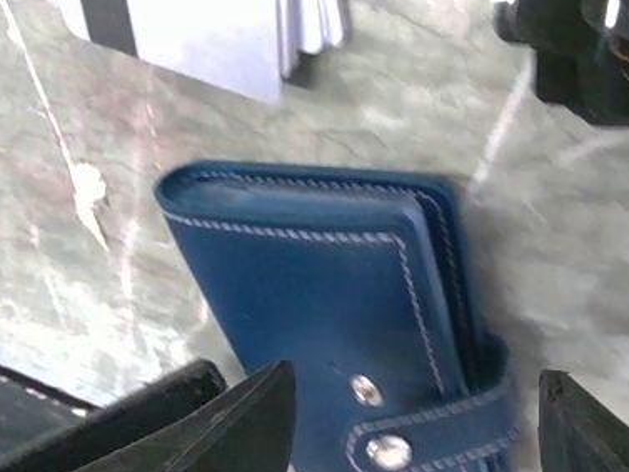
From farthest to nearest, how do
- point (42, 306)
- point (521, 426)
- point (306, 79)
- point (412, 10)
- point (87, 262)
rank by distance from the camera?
point (42, 306)
point (87, 262)
point (521, 426)
point (306, 79)
point (412, 10)

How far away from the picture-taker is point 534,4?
0.109m

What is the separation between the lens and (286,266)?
0.161m

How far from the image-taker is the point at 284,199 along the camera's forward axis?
160 millimetres

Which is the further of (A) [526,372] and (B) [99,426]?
(B) [99,426]

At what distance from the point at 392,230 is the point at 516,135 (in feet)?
0.097

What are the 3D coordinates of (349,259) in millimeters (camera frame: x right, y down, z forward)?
(8, 5, 149)

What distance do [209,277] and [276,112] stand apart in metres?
0.043

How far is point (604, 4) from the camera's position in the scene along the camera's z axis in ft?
0.335

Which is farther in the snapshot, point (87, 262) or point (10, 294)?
point (10, 294)

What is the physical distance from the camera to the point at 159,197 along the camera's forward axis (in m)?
0.179

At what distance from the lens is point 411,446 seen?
6.33 inches

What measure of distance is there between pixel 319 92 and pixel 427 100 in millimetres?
25

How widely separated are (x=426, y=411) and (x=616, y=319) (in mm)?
47

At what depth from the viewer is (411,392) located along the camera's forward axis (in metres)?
0.164

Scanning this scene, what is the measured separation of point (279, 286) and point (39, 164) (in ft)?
0.326

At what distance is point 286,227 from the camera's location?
0.507ft

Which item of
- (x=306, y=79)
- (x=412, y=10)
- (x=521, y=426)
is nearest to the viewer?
(x=412, y=10)

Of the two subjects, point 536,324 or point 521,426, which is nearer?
point 536,324

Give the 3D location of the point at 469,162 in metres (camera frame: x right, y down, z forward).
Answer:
(0.031, -0.015, 0.143)

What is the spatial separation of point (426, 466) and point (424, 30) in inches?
3.77

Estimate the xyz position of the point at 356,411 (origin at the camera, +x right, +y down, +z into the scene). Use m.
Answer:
(0.011, 0.044, 0.181)

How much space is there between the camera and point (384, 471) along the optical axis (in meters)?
0.165
